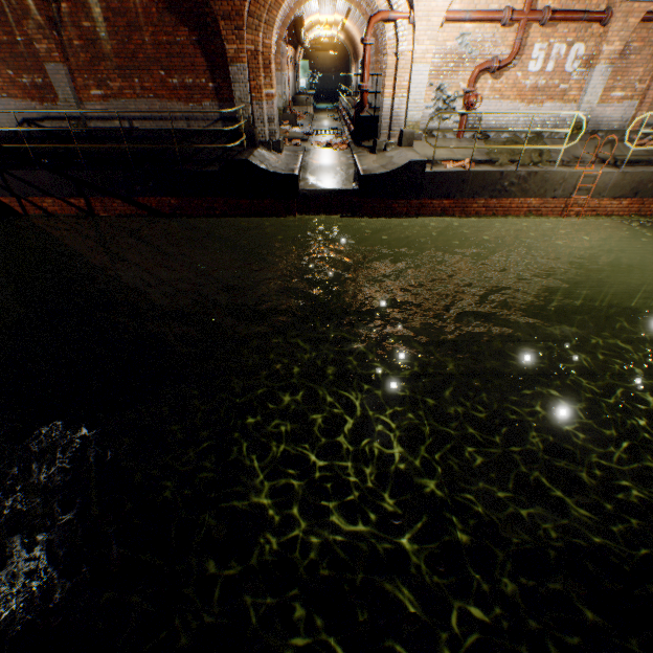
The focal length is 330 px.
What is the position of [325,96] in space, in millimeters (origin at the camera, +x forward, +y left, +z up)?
(34161, 62, 23543)

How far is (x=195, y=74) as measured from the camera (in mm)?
9345

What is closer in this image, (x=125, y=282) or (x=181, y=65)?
(x=181, y=65)

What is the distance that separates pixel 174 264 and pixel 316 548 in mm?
8658

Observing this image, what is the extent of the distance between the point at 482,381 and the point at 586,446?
2.75m

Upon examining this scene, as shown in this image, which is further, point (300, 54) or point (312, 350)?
point (300, 54)

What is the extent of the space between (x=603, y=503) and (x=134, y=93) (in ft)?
51.8

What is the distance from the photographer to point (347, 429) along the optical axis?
873 centimetres

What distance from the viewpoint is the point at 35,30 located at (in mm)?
8550

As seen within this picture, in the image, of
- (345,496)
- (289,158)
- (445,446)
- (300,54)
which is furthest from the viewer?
(300,54)

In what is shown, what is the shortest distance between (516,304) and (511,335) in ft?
3.95

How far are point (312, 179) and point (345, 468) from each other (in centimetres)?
775

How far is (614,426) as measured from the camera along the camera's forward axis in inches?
341

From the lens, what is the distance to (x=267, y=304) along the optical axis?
1132 centimetres

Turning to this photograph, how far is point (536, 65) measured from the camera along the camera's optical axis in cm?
929

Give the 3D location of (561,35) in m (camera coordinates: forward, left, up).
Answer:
(8.90, -6.25, 7.76)

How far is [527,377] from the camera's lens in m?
10.0

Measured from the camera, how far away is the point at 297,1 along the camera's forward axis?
13.1 metres

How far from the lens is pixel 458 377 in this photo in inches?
394

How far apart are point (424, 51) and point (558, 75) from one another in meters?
3.96

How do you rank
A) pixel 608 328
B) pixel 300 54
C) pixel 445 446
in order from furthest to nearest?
pixel 300 54 → pixel 608 328 → pixel 445 446

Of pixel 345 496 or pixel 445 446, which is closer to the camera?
pixel 345 496

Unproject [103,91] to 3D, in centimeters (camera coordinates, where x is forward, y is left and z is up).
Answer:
(956, 643, 677)
